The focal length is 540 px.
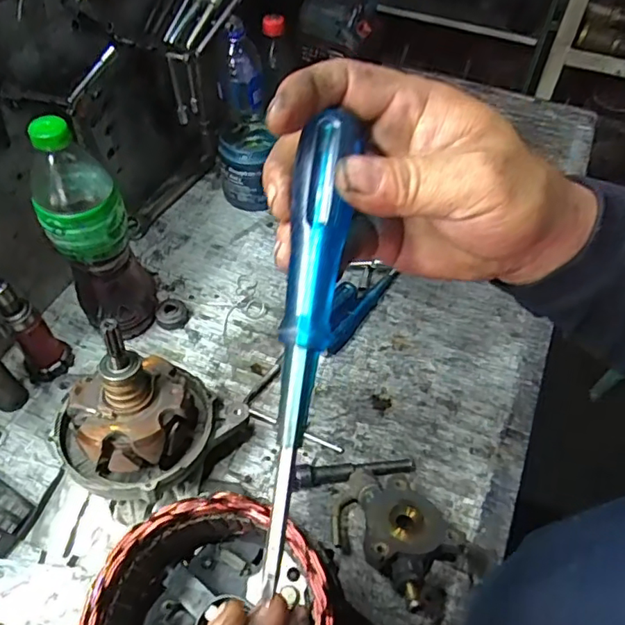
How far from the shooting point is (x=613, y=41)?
1290 millimetres

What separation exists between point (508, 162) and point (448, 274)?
0.228ft

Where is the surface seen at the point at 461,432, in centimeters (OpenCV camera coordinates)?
(16.2, 13.1, 59.1)

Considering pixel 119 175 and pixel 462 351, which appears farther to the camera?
pixel 119 175

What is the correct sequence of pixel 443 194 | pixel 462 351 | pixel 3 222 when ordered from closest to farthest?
pixel 443 194 < pixel 3 222 < pixel 462 351

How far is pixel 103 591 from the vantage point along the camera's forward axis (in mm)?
283

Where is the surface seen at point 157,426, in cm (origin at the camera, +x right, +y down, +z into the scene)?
(-13.1, 9.6, 46.0)

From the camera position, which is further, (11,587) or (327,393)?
(327,393)

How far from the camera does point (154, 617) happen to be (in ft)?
1.119

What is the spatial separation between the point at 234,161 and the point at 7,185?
0.278m

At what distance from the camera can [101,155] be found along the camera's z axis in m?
0.669

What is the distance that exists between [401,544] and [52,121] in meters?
0.460

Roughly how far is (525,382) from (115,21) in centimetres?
60.7

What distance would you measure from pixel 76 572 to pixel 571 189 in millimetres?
507

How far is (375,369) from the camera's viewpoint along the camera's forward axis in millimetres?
636

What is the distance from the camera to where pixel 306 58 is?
878mm

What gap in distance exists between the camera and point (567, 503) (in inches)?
53.08

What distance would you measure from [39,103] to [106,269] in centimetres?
17.0

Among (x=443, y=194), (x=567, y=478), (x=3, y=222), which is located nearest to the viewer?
(x=443, y=194)

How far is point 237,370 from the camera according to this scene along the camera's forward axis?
628 millimetres

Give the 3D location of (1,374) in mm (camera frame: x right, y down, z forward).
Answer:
(-319, 64, 558)

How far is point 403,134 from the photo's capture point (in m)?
0.247

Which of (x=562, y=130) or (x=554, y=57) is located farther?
(x=554, y=57)
